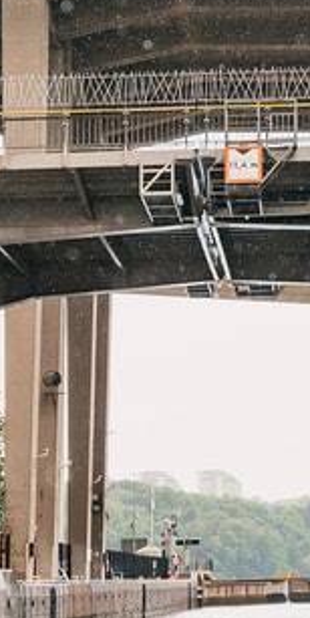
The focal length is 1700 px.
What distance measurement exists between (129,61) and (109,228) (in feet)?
74.1

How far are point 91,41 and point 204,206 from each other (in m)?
23.9

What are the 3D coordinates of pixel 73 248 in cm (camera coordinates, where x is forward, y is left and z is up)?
(4813, 230, 170)

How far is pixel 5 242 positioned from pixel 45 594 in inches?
951

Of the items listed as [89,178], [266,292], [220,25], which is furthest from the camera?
[220,25]

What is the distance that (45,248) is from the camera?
159ft

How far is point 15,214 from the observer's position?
4487 centimetres

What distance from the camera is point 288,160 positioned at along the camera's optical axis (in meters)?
41.8

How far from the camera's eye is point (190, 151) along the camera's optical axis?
140 ft

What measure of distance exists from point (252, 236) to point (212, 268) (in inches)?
59.1

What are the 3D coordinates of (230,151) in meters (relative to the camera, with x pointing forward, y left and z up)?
(41.93, -1.86, 3.86)

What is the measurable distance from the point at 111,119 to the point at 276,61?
342 inches

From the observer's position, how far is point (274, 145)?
1647 inches

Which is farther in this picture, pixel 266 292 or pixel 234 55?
pixel 234 55

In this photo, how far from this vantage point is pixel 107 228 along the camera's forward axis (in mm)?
44267

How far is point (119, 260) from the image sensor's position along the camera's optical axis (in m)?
47.8

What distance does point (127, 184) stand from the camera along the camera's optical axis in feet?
142

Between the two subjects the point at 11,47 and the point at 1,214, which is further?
the point at 11,47

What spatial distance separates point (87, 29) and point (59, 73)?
1905 millimetres

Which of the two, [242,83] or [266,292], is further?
[242,83]

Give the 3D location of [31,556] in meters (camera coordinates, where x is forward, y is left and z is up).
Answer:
(78.09, 5.67, -11.35)

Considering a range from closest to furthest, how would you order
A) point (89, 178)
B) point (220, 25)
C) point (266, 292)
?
point (89, 178), point (266, 292), point (220, 25)

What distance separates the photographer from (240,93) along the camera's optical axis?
69.7 m
